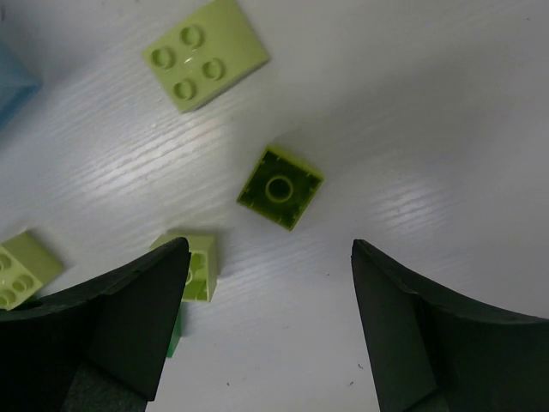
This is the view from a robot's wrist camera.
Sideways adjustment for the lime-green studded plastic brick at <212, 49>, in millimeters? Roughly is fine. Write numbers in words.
left twenty-five millimetres

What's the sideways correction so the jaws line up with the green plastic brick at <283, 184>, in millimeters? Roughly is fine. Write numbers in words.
right six millimetres

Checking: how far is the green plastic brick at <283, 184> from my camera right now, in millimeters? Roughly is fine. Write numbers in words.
one hundred sixty-seven millimetres

